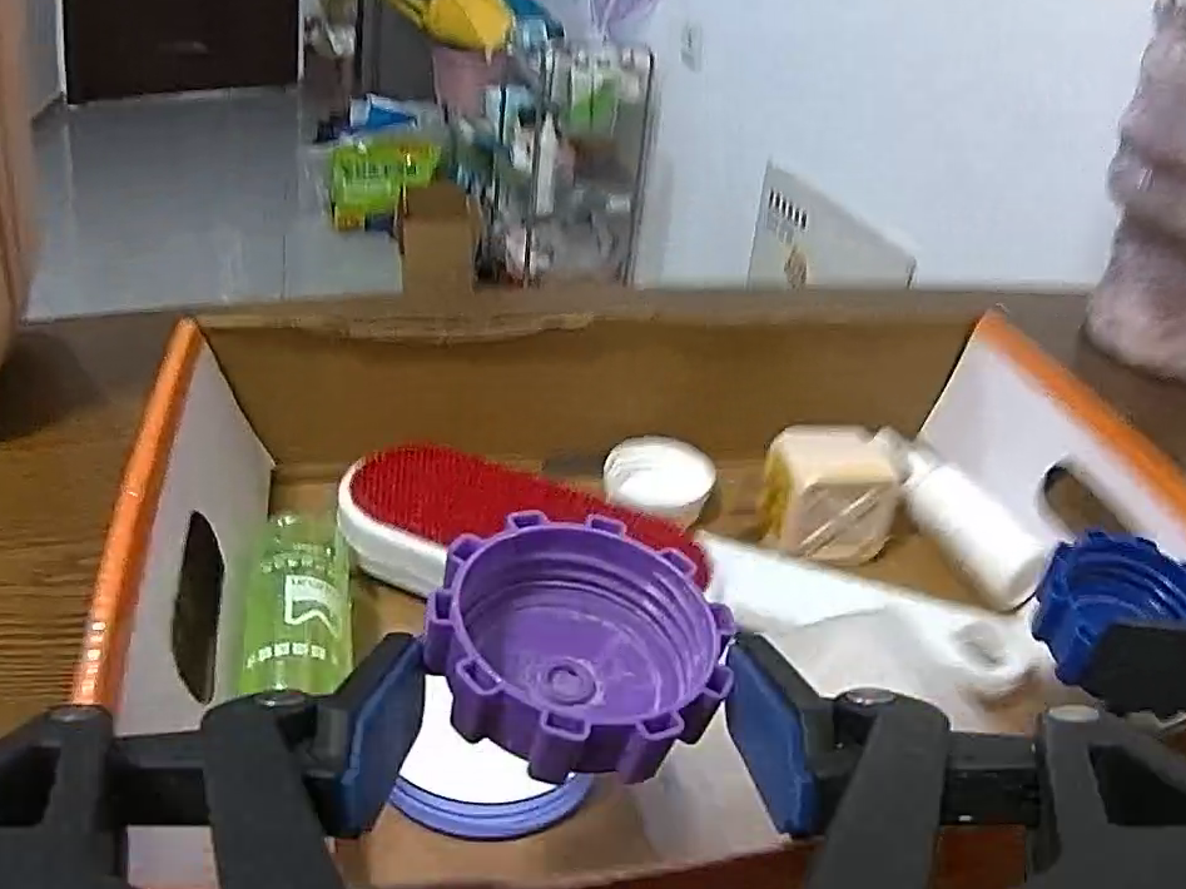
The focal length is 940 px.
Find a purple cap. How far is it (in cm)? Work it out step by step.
Position in the image: (579, 655)
Edge pixels: (443, 580), (708, 725)
Size in pixels = √((708 − 443)² + (725 − 580)²) = 302 px
Real size ≈ 4.9 cm
Distance from the camera = focal length × real size ÷ size in pixels = 940 × 4.9 ÷ 302 = 15.3 cm
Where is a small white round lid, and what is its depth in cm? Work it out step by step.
Position in the image: (659, 473)
Edge pixels: (605, 457), (714, 496)
Size in pixels = √((714 − 605)² + (496 − 457)²) = 116 px
Real size ≈ 4.3 cm
Distance from the camera = focal length × real size ÷ size in pixels = 940 × 4.3 ÷ 116 = 34.8 cm
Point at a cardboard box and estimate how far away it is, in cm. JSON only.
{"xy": [231, 392], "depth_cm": 31.6}
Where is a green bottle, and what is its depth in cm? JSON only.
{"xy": [294, 605], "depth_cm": 24.7}
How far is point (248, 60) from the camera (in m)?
4.061
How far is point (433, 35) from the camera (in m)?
2.448
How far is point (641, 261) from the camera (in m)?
2.042
